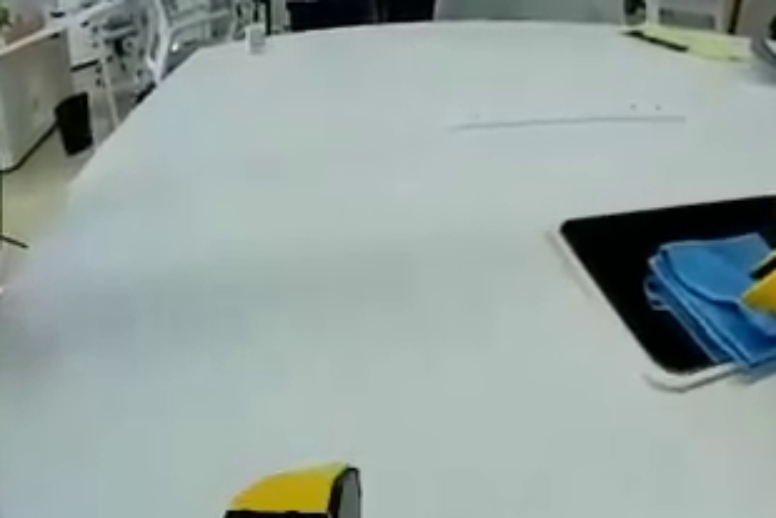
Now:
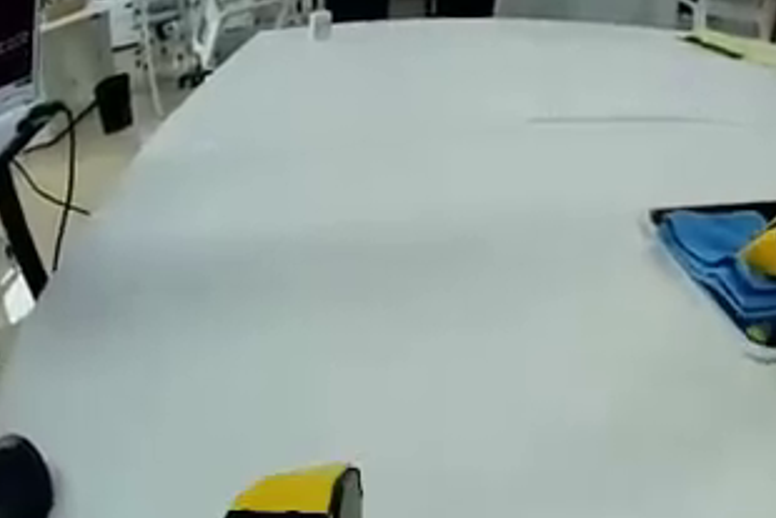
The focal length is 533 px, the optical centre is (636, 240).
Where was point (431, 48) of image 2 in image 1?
[364, 57]
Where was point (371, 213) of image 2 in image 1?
[278, 239]
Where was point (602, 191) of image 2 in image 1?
[516, 202]
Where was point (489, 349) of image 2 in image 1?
[379, 384]
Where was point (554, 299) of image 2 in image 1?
[451, 326]
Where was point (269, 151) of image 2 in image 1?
[190, 176]
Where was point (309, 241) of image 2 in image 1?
[216, 271]
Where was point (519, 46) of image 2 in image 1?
[453, 49]
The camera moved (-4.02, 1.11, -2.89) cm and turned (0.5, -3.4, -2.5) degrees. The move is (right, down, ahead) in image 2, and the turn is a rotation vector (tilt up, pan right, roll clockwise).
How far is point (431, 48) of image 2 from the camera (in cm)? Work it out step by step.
In image 1: (364, 57)
Lens distortion: too large to triangulate
Depth ≈ 78.6 cm
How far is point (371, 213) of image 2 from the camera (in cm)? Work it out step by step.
In image 1: (278, 239)
Lens distortion: too large to triangulate
Depth ≈ 36.8 cm
